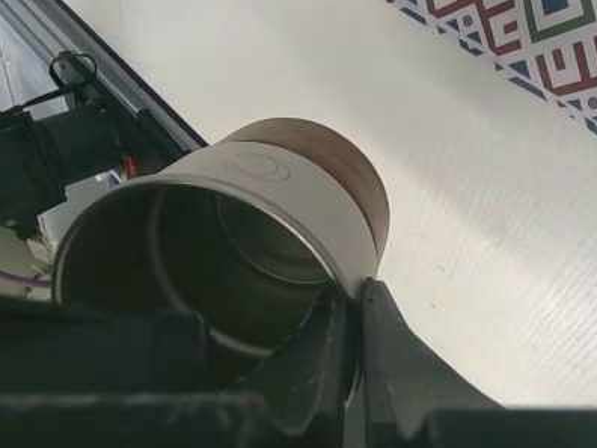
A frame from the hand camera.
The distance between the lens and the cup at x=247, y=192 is 5.2 in.
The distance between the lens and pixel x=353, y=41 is 11.4 in.
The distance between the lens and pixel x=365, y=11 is 10.8 in.
